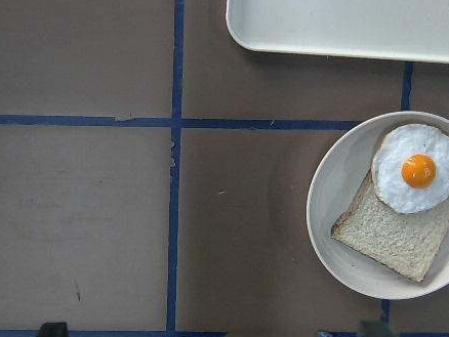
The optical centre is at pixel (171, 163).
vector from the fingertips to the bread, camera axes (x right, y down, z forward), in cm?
[23.0, 2.4, 33.9]

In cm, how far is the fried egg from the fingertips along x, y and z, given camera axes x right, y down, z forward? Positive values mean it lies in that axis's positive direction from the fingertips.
[23.2, -5.7, 31.5]

